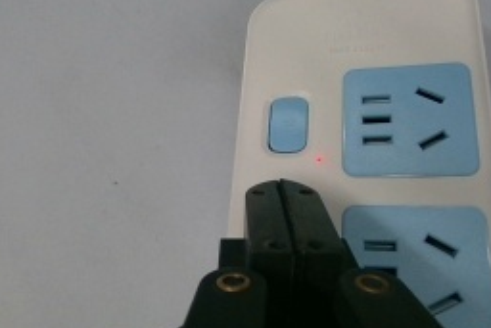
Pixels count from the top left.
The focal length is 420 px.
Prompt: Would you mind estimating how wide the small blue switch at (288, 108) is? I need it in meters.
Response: about 0.011 meters

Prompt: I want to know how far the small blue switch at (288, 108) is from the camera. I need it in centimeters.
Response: about 12.4 centimeters

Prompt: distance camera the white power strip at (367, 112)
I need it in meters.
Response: about 0.117 meters

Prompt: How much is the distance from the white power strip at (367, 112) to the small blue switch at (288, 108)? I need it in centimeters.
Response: about 2.2 centimeters

